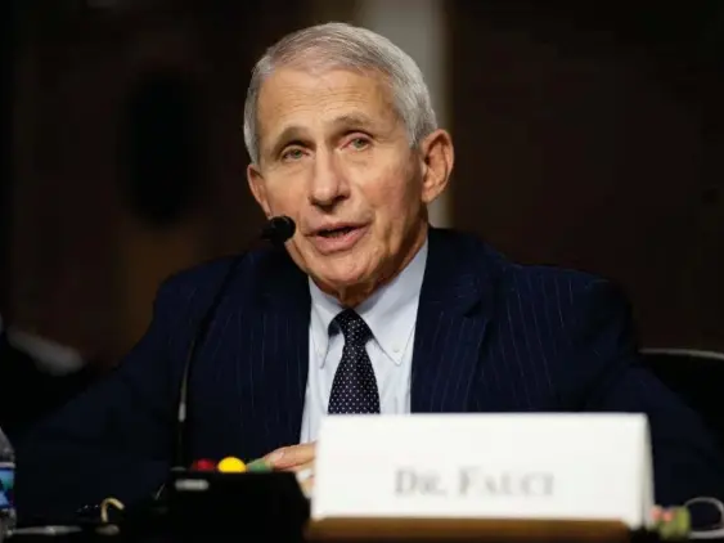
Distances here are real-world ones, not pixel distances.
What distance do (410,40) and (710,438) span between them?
3044 millimetres

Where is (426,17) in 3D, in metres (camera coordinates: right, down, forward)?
(0.16, -0.63, 7.46)

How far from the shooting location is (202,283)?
549 centimetres

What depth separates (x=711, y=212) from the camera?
7333 millimetres

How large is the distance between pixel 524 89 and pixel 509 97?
1.7 inches

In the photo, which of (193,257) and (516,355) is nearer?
(516,355)

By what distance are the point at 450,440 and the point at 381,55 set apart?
2158 millimetres

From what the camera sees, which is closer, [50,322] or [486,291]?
[486,291]

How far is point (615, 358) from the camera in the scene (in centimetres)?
500

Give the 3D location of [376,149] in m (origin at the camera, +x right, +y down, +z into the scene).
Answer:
(0.02, -0.21, 5.11)

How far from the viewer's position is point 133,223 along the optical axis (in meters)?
7.70

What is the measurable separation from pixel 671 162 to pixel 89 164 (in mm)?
1505

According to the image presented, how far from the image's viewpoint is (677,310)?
7.37m

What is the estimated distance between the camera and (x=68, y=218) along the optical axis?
7725 mm

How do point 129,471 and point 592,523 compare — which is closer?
point 592,523

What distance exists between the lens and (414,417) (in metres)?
3.08

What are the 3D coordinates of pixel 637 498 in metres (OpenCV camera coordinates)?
(0.27, 0.22, 2.96)

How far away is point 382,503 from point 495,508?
0.12 meters

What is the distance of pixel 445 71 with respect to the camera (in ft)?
24.7

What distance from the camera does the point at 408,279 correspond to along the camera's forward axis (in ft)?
17.3

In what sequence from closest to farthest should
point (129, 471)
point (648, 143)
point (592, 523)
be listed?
point (592, 523)
point (129, 471)
point (648, 143)

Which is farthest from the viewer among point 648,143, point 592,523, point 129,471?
point 648,143

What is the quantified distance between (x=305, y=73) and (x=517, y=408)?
67 cm
